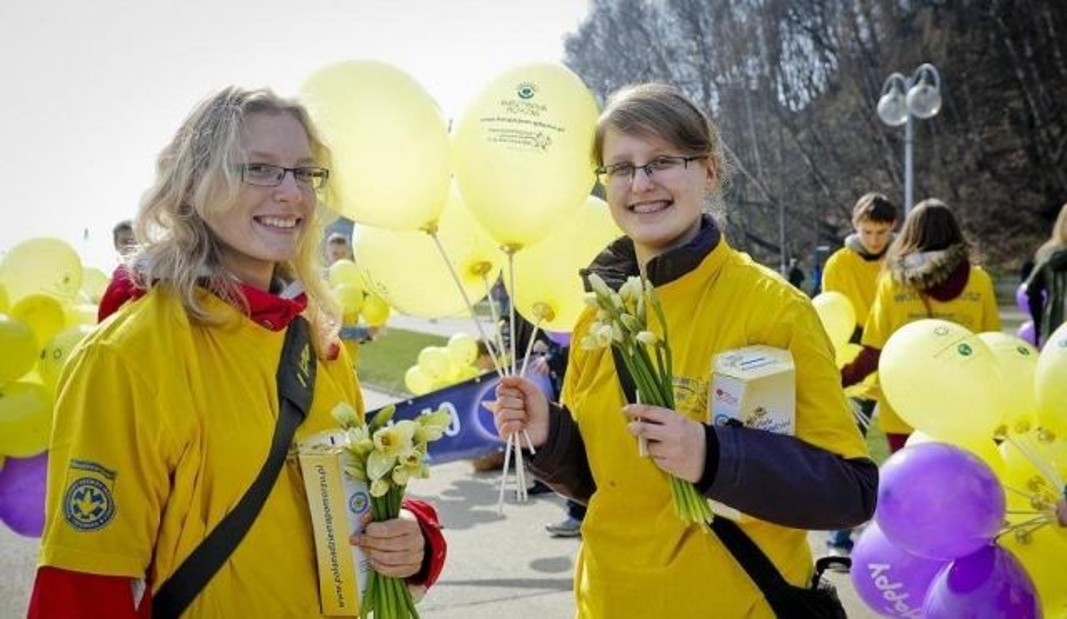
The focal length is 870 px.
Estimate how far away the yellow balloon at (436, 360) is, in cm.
766.8
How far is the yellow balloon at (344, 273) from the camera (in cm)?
612.1
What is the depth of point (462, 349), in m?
7.719
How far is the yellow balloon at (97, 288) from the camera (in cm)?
584.4
